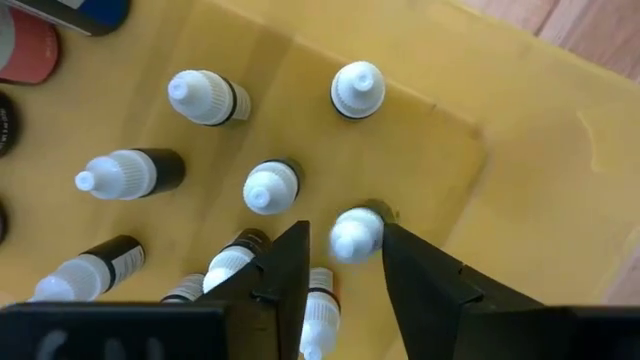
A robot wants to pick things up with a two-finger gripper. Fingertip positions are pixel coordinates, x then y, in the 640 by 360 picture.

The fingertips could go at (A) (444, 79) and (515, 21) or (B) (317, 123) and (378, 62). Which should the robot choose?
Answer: B

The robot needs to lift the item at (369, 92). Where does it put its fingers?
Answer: [[306, 75], [399, 122]]

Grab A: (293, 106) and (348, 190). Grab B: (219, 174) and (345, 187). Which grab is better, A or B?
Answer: B

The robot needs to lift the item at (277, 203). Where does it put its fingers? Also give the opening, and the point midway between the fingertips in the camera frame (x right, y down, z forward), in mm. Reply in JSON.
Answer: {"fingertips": [[251, 140], [312, 217]], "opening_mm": 40, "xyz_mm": [-16, -1, 131]}

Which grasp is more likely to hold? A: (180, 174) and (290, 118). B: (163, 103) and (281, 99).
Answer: B

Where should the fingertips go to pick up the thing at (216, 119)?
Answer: [[153, 128], [292, 78]]

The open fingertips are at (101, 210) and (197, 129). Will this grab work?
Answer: Yes

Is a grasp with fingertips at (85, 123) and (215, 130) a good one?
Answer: No

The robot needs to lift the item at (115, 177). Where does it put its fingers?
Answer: [[149, 112], [151, 226]]

